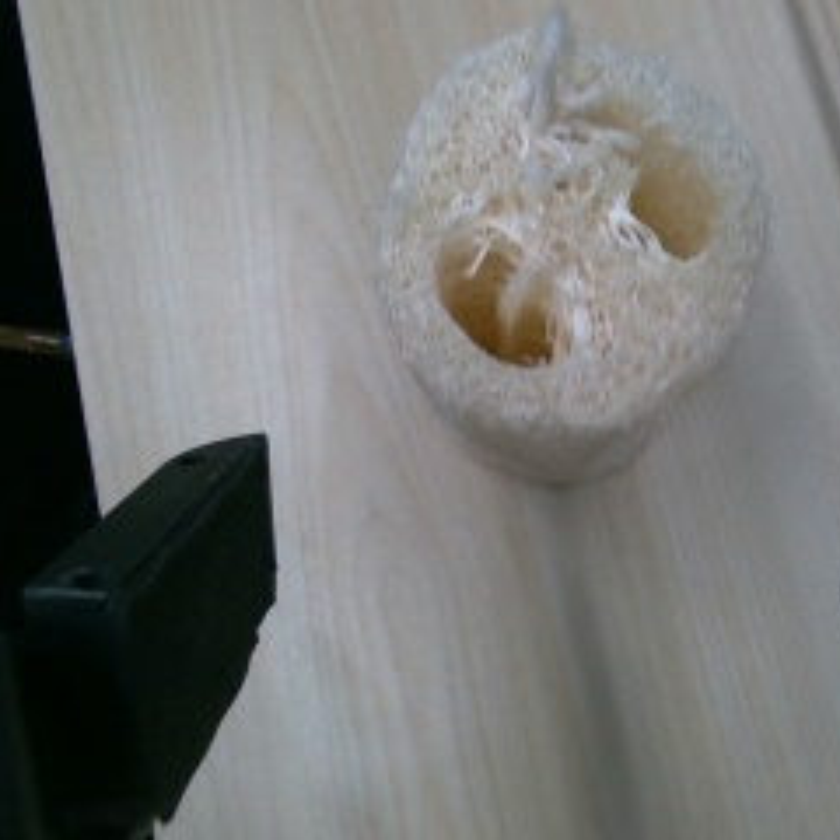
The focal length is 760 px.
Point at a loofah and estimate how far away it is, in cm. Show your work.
Location: (575, 215)
Edges: (427, 392), (692, 93)
Size in pixels = √((692 - 427)² + (392 - 93)²) = 400 px
Actual size ≈ 6.1 cm
Distance from the camera = focal length · actual size / size in pixels = 760 · 6.1 / 400 = 11.6 cm
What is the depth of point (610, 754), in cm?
17.9
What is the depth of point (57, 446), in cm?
31.5
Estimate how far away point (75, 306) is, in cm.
20.6
